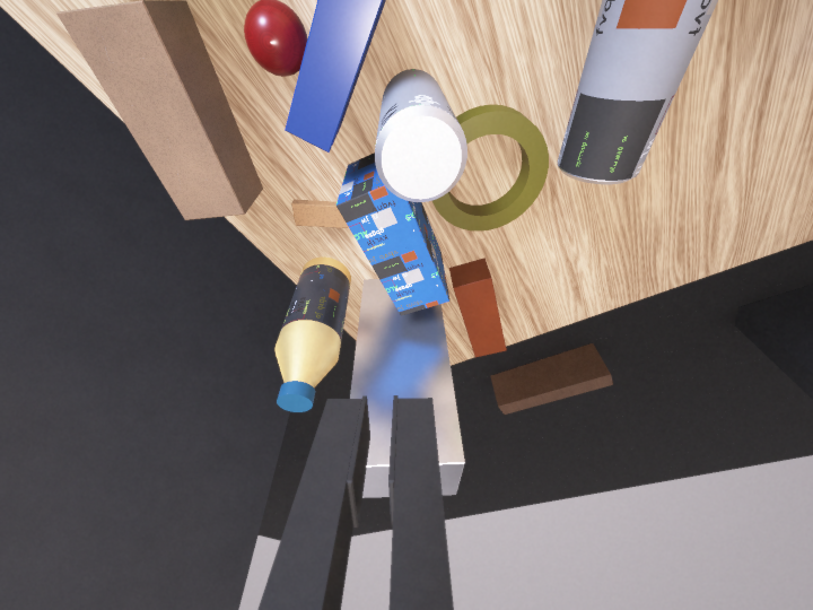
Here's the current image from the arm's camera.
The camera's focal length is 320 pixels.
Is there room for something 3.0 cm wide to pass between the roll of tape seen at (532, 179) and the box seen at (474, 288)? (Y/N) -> Y
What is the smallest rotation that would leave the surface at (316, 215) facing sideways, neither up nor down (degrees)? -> 90 degrees
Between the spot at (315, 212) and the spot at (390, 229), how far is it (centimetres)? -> 11.3 cm
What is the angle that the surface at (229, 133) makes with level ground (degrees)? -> 90 degrees
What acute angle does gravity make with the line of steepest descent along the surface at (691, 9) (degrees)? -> 84 degrees
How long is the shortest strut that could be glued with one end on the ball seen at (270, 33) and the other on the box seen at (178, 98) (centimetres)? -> 4.1 cm
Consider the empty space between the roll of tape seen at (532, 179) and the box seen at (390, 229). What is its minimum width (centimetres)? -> 1.2 cm
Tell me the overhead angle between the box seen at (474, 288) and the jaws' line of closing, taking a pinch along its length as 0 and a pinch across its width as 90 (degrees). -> 72 degrees
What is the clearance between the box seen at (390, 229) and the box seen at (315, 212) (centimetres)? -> 1.2 cm
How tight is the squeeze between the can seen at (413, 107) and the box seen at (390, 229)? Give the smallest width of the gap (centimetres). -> 0.5 cm
